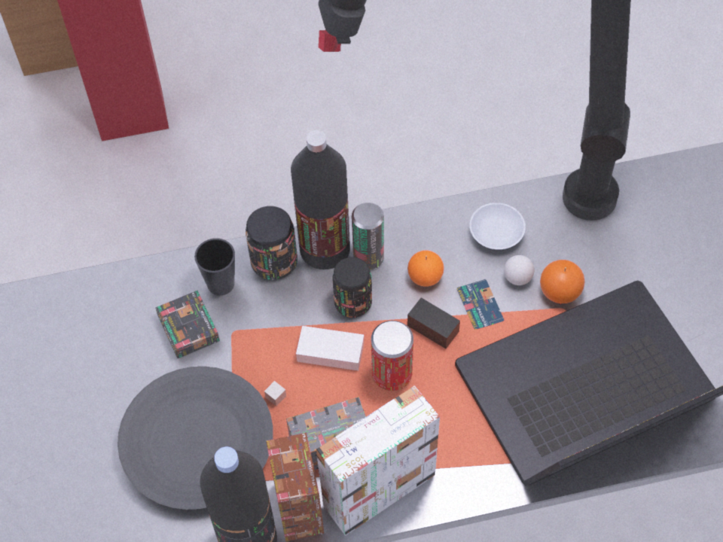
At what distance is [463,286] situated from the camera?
7.074ft

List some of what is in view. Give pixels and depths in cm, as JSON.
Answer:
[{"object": "cube", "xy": [327, 41], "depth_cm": 202.1}, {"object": "cup", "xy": [217, 265], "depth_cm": 216.2}]

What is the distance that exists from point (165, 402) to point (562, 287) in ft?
2.200

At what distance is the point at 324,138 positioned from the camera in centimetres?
193.8

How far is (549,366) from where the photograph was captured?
2062 millimetres

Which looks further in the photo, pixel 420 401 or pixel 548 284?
pixel 548 284

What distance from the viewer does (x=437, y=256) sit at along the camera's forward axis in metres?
2.135

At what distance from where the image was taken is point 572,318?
82.96 inches

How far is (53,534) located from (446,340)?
2.245 feet

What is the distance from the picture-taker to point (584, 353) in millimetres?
2073

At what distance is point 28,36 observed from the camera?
3403 mm

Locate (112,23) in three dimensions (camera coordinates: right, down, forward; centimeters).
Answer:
(-59.4, -59.1, 304.7)

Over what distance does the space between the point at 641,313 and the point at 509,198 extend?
0.316 m

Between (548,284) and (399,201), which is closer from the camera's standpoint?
(548,284)

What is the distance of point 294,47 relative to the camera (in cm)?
356.8

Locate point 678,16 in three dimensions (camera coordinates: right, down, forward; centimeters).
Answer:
(89.6, -71.9, 360.2)

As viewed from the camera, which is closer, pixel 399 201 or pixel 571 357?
pixel 571 357

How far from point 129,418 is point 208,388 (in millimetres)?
134
